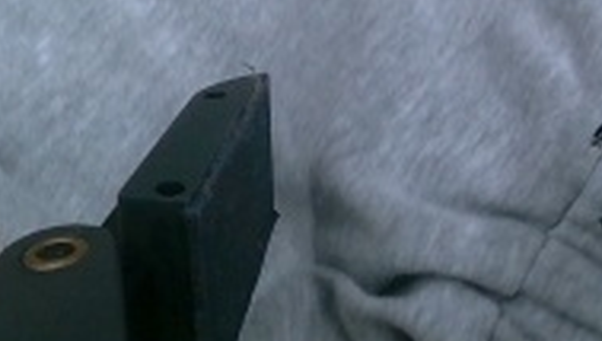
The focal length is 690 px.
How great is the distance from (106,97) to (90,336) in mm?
88

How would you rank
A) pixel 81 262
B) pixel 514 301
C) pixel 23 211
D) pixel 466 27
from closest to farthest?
pixel 81 262 → pixel 514 301 → pixel 23 211 → pixel 466 27

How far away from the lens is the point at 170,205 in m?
0.071

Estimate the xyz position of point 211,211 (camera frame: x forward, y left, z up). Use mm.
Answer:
(75, 9, -4)

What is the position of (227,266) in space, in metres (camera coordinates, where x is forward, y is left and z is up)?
(0.080, 0.008, -0.010)

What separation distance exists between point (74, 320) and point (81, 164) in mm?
70

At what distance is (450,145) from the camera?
0.124 meters

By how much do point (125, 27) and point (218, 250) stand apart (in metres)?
0.089

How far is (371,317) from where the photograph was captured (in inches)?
4.11

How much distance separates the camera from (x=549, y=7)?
14.8cm

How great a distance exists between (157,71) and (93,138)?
0.022 meters

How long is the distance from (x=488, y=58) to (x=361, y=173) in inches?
1.69

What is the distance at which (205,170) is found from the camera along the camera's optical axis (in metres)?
0.077

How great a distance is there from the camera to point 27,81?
0.457 ft

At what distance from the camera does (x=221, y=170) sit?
79mm

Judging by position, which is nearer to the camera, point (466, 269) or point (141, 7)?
point (466, 269)

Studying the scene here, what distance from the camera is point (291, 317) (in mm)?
108

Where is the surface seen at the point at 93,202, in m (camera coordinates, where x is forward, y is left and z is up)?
(0.123, 0.034, -0.005)

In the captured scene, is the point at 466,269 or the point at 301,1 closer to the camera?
the point at 466,269

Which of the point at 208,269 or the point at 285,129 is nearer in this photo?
the point at 208,269

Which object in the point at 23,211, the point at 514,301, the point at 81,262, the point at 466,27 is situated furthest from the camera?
the point at 466,27

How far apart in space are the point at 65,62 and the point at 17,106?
0.013m

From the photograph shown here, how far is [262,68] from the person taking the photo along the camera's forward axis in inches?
5.77
